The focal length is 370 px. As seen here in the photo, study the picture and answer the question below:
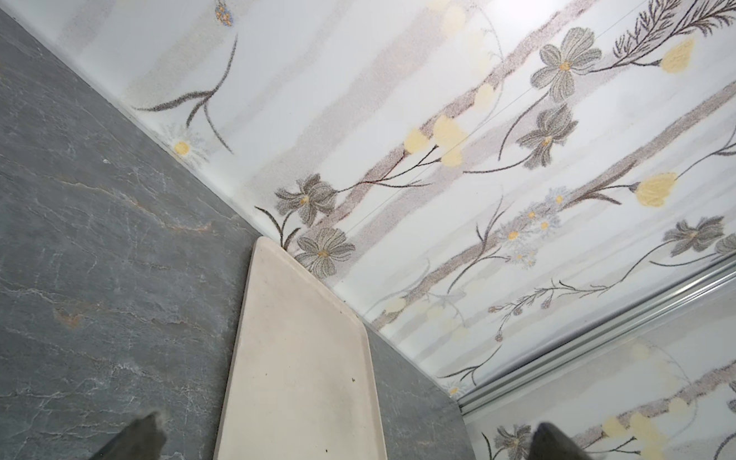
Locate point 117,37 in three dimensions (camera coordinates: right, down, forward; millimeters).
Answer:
(-316, -227, 443)

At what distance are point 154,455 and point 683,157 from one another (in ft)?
2.90

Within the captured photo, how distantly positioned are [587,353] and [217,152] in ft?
2.95

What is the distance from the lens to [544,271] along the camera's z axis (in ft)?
2.66

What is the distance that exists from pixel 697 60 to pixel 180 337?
0.81m

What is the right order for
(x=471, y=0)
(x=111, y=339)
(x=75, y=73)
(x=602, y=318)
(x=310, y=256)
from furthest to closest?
(x=602, y=318) → (x=310, y=256) → (x=471, y=0) → (x=75, y=73) → (x=111, y=339)

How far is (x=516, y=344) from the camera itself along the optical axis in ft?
3.05

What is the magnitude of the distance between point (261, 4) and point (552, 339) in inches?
35.81

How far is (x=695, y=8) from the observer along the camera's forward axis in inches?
22.09

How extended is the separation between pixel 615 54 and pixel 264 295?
0.61 meters

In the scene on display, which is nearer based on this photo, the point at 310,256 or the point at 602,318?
the point at 310,256

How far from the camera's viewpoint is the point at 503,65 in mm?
559

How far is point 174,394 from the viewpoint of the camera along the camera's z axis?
1.027 ft

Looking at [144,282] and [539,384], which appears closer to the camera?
[144,282]

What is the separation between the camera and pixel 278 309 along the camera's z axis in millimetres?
503

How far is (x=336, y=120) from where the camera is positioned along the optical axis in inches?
21.91

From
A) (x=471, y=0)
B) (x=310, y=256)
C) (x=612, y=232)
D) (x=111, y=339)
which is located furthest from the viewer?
(x=612, y=232)

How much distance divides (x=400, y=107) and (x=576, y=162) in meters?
0.34

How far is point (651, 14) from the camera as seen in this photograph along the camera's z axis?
555 millimetres

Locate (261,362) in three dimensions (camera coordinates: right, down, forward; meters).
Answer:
(-0.122, 0.141, 0.419)

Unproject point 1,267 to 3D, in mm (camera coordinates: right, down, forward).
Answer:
(-263, 25, 250)

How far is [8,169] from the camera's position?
28.9 centimetres

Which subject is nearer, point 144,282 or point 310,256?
point 144,282
